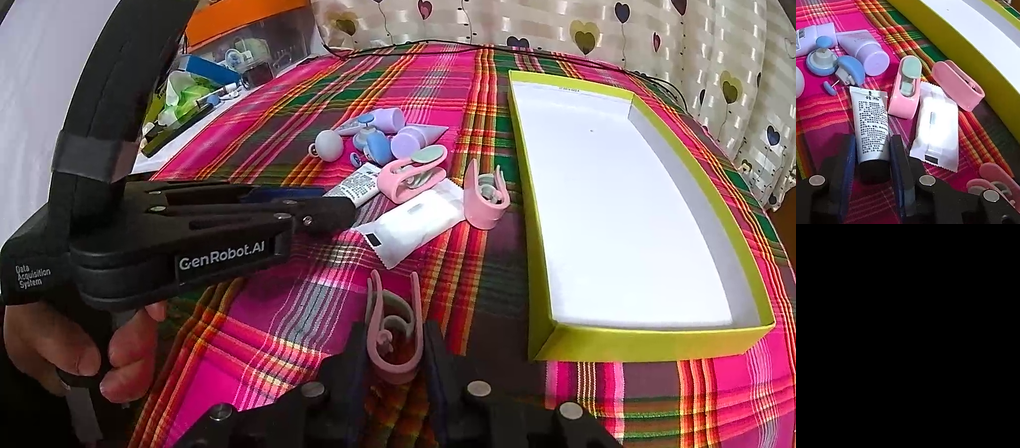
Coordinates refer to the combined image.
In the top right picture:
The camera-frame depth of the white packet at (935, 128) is 14.6 cm.
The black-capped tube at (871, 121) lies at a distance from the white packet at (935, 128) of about 4.6 cm.
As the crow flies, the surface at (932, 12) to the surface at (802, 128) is 16.3 cm.
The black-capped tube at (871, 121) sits 13.0 cm from the camera.
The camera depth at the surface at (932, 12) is 19.3 cm.
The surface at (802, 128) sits 12.6 cm from the camera.
